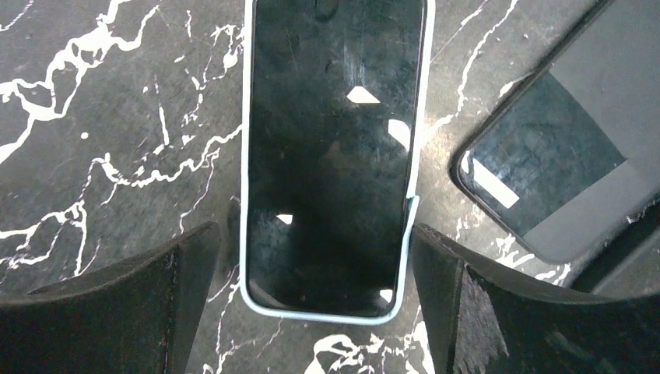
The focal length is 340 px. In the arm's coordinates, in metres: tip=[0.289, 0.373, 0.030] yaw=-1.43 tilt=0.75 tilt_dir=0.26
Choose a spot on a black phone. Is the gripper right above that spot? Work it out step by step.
Black phone: pixel (335, 81)
Going straight down, the gripper lands at: (313, 229)
Offset right in the image ≈ 0.011 m
Offset up in the image ≈ 0.063 m
Image right, in the arm's axes = (cos(yaw), sin(yaw)) = (cos(-1.43), sin(-1.43)) = (0.140, -0.990)
Image up, in the arm's axes = (-sin(yaw), cos(yaw)) = (0.990, 0.140)
Move = offset right × image right + offset up × image up = 0.011 × (0.140, -0.990) + 0.063 × (0.990, 0.140) = (0.064, -0.002) m
Goal = tip + move = (0.289, 0.373) + (0.064, -0.002) = (0.353, 0.371) m
Distance to move = √(0.064² + (-0.002)²) = 0.064 m
Lined up (within 0.02 m)? 0.064 ≥ 0.02, so no
